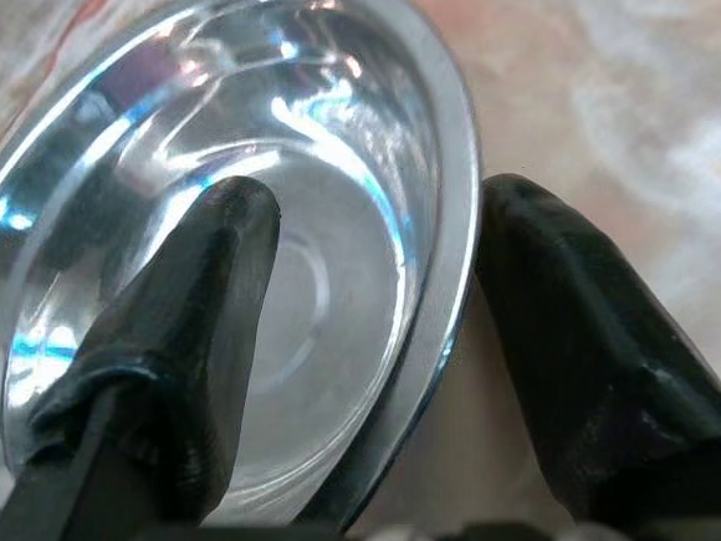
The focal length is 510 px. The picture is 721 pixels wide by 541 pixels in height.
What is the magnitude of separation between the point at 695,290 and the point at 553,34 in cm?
7.7

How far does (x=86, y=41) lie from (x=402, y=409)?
0.287 metres

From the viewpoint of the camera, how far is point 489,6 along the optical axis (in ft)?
0.473

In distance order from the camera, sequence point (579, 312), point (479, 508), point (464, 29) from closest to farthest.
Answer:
point (579, 312) < point (479, 508) < point (464, 29)

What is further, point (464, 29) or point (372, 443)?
point (464, 29)

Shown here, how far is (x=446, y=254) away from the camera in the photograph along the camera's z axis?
0.230 ft

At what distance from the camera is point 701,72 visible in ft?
0.364

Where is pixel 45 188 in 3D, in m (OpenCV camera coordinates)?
(-0.098, -0.026, 0.154)

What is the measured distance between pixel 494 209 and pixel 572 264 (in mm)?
19

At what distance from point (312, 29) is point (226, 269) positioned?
0.079 m

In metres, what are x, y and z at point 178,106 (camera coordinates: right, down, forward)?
(-0.056, -0.050, 0.151)

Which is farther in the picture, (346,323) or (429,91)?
(346,323)

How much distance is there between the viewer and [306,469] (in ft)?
0.347

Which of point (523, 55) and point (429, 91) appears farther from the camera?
point (523, 55)

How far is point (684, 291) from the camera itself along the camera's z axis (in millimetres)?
95

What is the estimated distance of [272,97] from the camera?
13.9 centimetres

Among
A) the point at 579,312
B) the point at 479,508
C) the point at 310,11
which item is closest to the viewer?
the point at 579,312

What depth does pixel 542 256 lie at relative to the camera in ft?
0.224

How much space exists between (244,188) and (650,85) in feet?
0.319

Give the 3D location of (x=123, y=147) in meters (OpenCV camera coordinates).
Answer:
(-0.075, -0.039, 0.157)

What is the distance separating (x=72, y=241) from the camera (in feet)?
0.512

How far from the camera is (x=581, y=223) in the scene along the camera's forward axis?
0.070 meters
